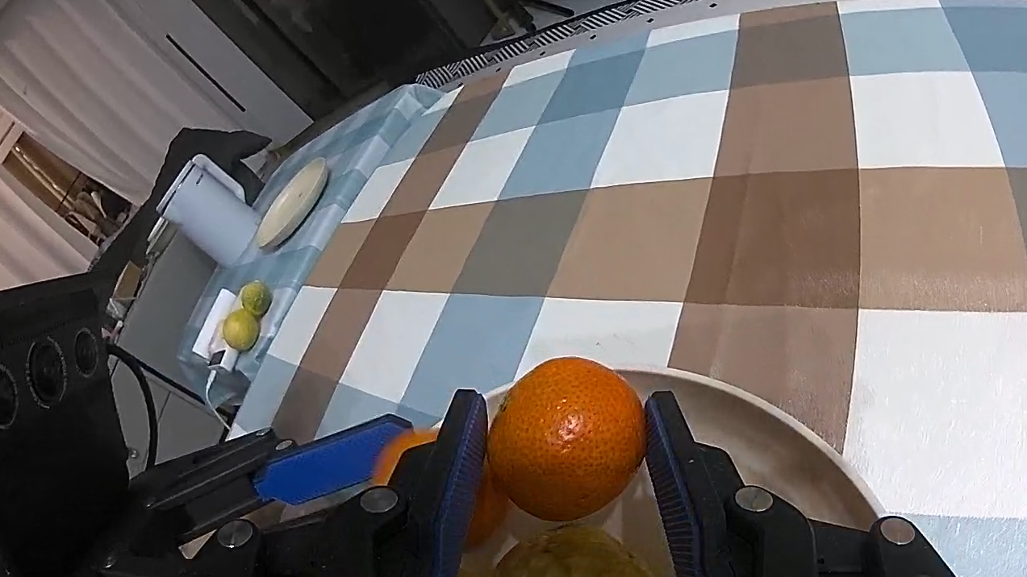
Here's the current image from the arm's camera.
Suppose the cream plate at <291, 206> gets nudged to the left in the picture; would it end up more centred?
(A) no (B) yes
(A) no
To get the cream plate at <291, 206> out of the picture by the shortest sideways route, do I slide it right or left?
(A) left (B) right
(A) left
